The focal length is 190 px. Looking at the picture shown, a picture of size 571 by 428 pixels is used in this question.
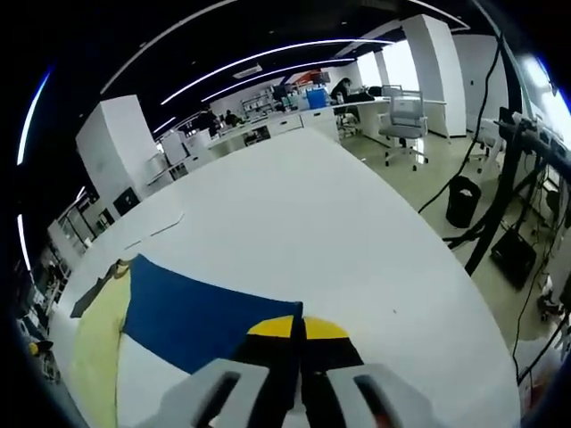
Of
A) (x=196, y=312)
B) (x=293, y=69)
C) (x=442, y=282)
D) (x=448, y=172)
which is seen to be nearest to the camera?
(x=442, y=282)

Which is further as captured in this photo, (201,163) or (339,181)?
(201,163)

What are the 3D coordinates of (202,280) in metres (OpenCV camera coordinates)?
(-0.129, 0.071, 0.234)

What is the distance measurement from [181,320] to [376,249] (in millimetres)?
241

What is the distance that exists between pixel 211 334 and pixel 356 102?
2.56 m

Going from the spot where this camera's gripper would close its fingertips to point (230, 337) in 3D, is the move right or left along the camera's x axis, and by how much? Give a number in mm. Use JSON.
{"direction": "left", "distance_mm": 72}

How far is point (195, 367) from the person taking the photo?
0.12 metres

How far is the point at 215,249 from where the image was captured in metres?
0.28

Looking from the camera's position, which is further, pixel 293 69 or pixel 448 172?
pixel 293 69

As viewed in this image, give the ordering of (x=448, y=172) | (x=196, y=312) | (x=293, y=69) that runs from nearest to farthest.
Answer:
(x=196, y=312), (x=448, y=172), (x=293, y=69)

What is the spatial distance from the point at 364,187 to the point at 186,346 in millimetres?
336

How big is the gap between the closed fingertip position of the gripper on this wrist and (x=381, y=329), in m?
0.07

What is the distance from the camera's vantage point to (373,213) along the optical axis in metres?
0.24

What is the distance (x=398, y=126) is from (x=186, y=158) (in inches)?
104.30

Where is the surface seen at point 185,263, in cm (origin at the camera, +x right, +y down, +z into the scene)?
(-18.8, 5.8, 27.8)

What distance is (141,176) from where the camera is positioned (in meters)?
2.02

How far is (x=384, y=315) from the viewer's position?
0.451 ft

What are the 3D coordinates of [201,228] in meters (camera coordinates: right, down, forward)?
(-0.194, -0.002, 0.354)

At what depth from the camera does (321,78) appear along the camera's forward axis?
375.0 centimetres

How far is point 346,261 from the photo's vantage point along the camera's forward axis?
195 mm

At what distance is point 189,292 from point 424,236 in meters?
0.30

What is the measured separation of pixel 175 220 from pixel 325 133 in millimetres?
2050

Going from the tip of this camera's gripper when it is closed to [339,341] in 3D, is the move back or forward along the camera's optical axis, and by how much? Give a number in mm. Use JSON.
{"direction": "back", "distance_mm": 49}

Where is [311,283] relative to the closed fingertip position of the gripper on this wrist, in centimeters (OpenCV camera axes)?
(0.6, 0.0, 5.9)

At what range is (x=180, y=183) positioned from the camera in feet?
2.72

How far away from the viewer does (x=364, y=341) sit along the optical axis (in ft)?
0.41
